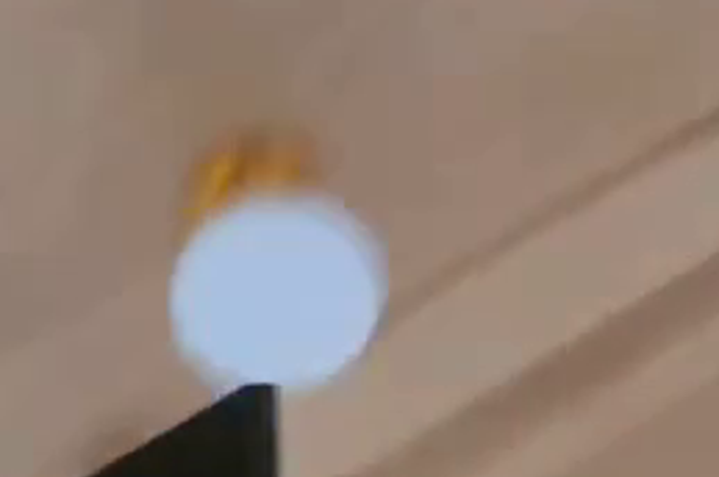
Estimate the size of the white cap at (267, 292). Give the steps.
Physical size ≈ 4.7 cm
Edge pixels: (170, 292), (384, 292)
Apparent size = 384 - 170 = 214 px
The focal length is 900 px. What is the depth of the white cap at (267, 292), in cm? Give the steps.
Depth = focal length * physical size / apparent size = 900 * 4.7 / 214 = 19.8 cm
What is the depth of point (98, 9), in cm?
22.5
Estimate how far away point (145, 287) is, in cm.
25.4
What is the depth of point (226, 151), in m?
0.248
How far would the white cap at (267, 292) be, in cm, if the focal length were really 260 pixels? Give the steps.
Depth = focal length * physical size / apparent size = 260 * 4.7 / 214 = 5.7 cm
